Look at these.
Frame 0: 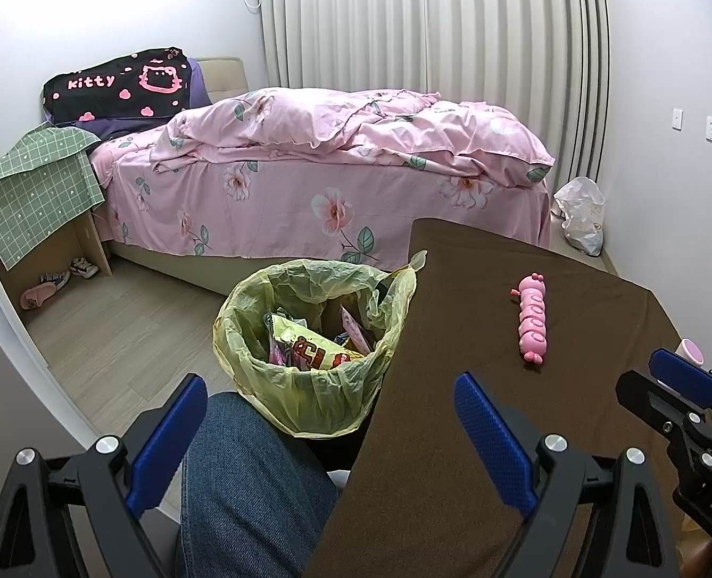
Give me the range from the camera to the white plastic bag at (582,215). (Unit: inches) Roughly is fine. 62
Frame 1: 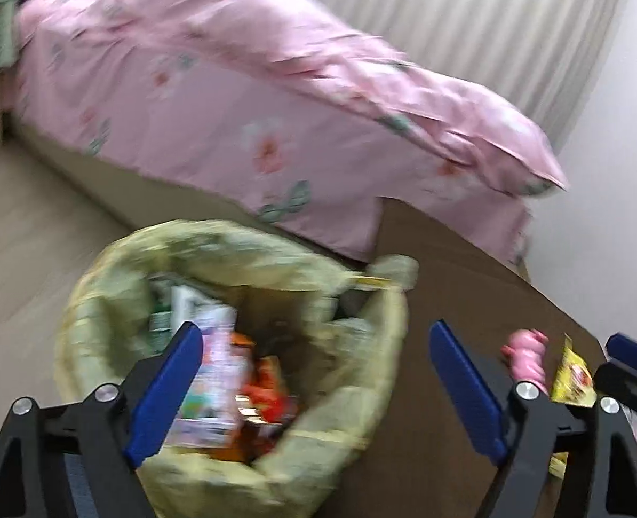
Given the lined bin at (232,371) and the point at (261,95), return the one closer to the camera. lined bin at (232,371)
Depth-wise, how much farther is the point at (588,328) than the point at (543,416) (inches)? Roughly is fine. 34
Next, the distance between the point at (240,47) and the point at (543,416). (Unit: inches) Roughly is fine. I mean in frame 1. 23
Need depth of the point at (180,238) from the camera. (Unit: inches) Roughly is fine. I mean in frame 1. 10
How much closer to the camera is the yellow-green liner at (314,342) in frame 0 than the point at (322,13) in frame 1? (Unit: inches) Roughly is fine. 6
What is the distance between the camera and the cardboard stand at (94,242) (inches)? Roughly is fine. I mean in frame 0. 49
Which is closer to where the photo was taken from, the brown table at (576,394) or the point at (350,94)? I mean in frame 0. brown table at (576,394)
